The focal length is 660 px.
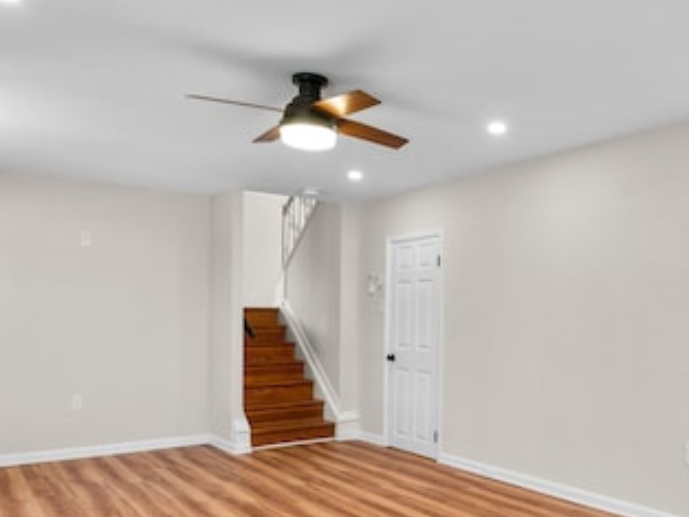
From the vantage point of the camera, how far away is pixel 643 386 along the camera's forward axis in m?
4.05

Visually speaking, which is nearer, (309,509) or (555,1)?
(555,1)

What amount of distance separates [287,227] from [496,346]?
478cm

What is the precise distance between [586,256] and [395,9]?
8.24 ft

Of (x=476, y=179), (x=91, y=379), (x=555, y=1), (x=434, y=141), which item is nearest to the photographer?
(x=555, y=1)

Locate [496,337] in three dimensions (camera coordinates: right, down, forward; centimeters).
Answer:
(128, 67, 542)

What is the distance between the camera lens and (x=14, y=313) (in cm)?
656

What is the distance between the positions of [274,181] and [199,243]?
134 centimetres

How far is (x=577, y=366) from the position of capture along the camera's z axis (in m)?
4.58

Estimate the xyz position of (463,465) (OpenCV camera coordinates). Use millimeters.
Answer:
(1058, 1850, 5690)

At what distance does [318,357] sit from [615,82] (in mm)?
5300

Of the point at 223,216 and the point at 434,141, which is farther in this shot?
the point at 223,216

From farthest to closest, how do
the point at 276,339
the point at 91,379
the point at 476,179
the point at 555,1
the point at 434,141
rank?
the point at 276,339 → the point at 91,379 → the point at 476,179 → the point at 434,141 → the point at 555,1

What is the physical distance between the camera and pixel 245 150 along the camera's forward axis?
5373 mm

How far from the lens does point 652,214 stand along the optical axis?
4.11 metres

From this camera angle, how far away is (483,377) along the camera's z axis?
553 cm

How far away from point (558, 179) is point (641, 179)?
79 cm

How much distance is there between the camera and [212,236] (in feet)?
24.3

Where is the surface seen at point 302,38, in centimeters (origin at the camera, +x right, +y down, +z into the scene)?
(-16, -100, 322)

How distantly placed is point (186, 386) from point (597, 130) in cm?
491

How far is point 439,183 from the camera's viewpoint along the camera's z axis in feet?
20.5

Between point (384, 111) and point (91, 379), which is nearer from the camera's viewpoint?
point (384, 111)

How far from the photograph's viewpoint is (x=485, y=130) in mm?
4495
